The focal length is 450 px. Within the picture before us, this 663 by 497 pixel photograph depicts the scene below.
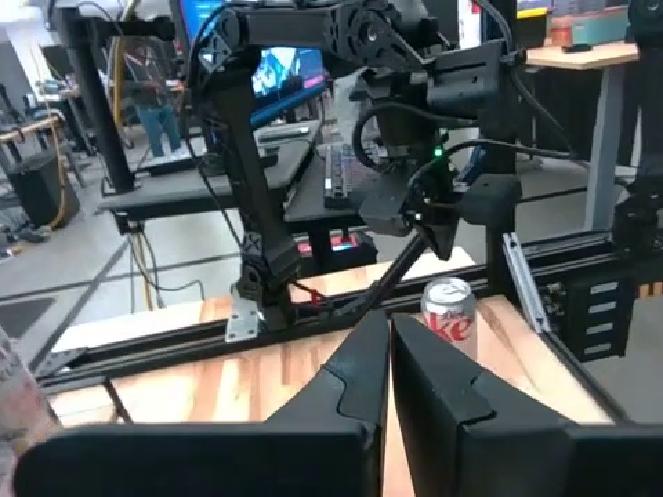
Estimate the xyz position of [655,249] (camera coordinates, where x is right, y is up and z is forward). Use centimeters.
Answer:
(54.0, -0.1, 71.9)

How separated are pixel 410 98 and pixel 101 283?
9.591 ft

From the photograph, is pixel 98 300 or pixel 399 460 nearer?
pixel 399 460

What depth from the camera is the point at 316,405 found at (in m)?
0.062

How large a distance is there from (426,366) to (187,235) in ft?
11.422

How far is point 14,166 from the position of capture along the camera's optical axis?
377.6cm

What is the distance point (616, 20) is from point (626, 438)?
2521 millimetres

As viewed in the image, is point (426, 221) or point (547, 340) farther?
point (547, 340)

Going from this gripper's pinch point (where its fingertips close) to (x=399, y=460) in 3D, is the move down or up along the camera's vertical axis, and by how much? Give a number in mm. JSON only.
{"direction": "down", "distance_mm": 208}

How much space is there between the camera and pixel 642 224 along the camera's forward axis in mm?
707

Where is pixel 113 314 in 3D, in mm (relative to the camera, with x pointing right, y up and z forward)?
(-1207, -365, 2516)

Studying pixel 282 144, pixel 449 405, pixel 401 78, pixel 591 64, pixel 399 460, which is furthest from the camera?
pixel 591 64

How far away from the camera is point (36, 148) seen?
446.9cm

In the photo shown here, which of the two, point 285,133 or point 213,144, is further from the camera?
point 285,133

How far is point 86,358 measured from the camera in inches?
28.40

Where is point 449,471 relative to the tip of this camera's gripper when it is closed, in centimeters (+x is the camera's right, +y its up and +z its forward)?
(0.3, -1.2, -4.6)

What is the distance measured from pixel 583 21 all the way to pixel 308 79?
1492mm

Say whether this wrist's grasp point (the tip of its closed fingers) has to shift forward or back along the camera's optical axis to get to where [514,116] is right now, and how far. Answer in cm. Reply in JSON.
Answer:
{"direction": "forward", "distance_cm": 27.9}

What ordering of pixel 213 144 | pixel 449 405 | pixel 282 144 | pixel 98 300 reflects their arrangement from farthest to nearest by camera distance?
pixel 98 300 → pixel 282 144 → pixel 213 144 → pixel 449 405

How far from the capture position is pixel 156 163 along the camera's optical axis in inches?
45.67

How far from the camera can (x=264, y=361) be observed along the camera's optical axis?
2.175 ft

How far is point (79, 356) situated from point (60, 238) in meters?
3.541

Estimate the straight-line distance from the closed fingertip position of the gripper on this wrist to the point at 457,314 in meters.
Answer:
0.429

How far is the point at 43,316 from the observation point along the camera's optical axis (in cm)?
260.9

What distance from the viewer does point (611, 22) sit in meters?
1.964

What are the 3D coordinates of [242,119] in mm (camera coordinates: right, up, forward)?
(-111, 161, 564)

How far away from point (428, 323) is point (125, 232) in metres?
0.855
